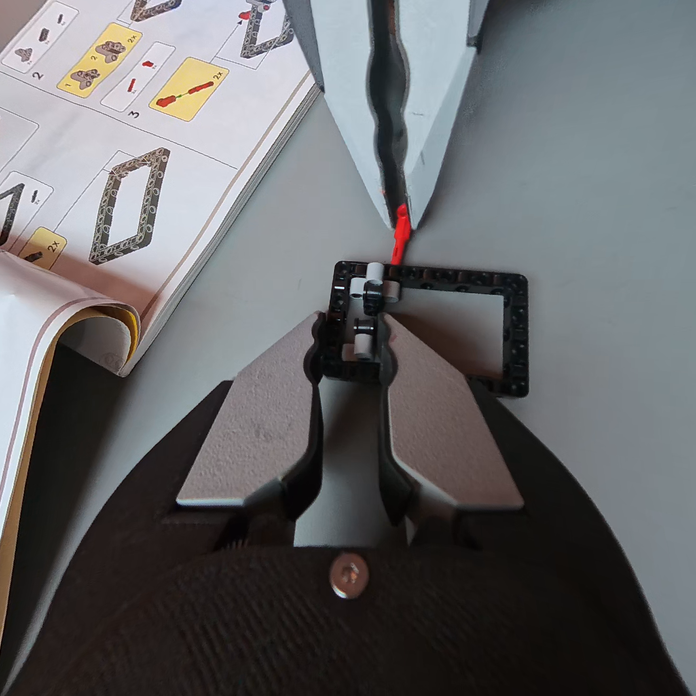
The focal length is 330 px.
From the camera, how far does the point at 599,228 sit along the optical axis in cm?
15.7

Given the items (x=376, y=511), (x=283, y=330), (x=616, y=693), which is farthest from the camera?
(x=283, y=330)

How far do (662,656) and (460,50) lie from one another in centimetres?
16.0

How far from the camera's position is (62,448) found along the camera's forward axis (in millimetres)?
149

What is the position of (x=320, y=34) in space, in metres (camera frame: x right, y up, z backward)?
(-0.011, 0.125, -0.131)

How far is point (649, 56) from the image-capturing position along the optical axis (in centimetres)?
17.7

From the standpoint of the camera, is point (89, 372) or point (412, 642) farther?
point (89, 372)

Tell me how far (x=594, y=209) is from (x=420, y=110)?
0.337 feet

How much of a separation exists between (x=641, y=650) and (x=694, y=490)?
0.128m

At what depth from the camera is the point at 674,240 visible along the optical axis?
0.500ft

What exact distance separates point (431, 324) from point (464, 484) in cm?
9.5

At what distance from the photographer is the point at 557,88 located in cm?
17.7

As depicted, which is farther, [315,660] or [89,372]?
[89,372]

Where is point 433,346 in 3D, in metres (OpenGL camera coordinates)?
(0.039, 0.000, -0.149)

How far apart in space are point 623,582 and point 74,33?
0.355 metres

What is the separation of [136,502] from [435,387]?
0.243 ft

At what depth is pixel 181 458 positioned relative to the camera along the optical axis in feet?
0.238

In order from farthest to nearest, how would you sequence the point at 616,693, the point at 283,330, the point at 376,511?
the point at 283,330, the point at 376,511, the point at 616,693

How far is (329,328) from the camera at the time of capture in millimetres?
149

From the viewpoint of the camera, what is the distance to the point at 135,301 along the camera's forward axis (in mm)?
159

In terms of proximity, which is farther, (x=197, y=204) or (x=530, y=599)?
(x=197, y=204)

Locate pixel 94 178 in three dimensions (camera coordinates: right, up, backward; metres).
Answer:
(-0.137, 0.091, -0.178)

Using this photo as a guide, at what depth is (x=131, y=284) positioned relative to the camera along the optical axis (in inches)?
6.37
